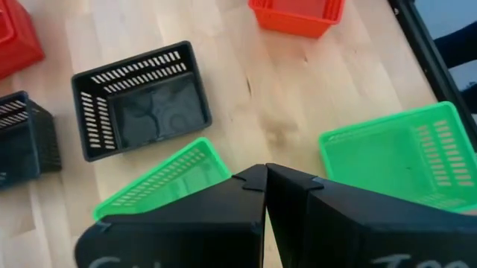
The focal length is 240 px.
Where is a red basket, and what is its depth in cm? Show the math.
Pixel: (303, 18)
Edges: (257, 18), (340, 18)
Apparent span = 340 - 257 = 83 px
Physical span ≈ 9.9 cm
Depth = focal length * physical span / apparent span = 240 * 9.9 / 83 = 28.6 cm
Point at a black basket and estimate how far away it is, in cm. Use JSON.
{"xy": [141, 100], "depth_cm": 33.7}
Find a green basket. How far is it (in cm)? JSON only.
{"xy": [401, 155], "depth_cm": 29.4}
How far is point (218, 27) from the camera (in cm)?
32.7
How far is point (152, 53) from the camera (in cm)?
28.4
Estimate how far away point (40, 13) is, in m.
0.37
